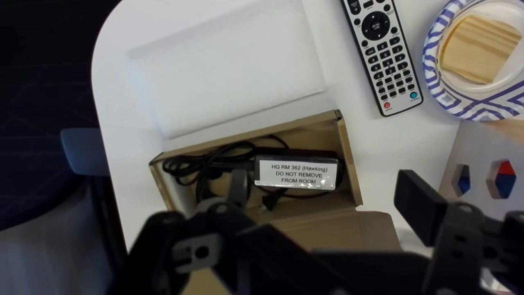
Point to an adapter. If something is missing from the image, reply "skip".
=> (297, 174)
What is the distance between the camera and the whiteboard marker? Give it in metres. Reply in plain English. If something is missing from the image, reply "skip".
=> skip
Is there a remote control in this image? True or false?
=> True
